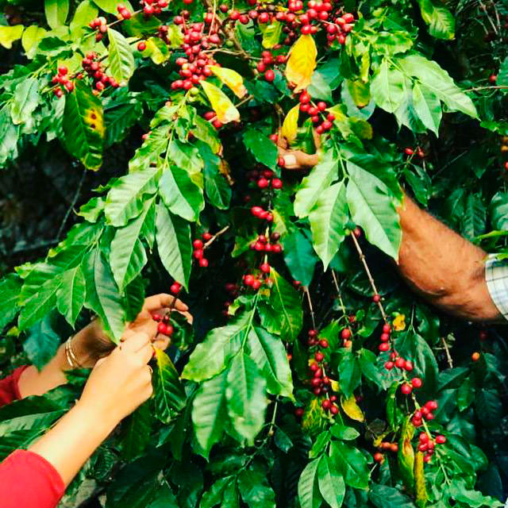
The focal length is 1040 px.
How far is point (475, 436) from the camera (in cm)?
198.6
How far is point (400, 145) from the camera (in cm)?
192.0
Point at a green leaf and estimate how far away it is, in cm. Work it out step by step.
Pixel: (374, 209)
Edges: (349, 160), (397, 259)
Span in pixels = √((397 − 349)² + (259 − 160)²) = 110 px
Physical span ≈ 15.8 cm
Distance from the camera = focal length × physical span ÷ span in pixels = 1040 × 15.8 ÷ 110 = 149.4 cm
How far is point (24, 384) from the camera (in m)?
1.912
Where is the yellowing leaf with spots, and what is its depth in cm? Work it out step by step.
Pixel: (83, 125)
Edges: (78, 81), (89, 168)
Span in pixels = √((89 − 78)² + (168 − 81)²) = 88 px
Physical span ≈ 13.8 cm
Distance from the camera = focal length × physical span ÷ span in pixels = 1040 × 13.8 ÷ 88 = 163.1 cm
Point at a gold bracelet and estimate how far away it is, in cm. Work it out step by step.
Pixel: (71, 355)
Edges: (67, 339), (75, 367)
Span in pixels = √((75 − 67)² + (367 − 339)²) = 29 px
Physical span ≈ 5.3 cm
Distance from the camera = focal length × physical span ÷ span in pixels = 1040 × 5.3 ÷ 29 = 190.1 cm
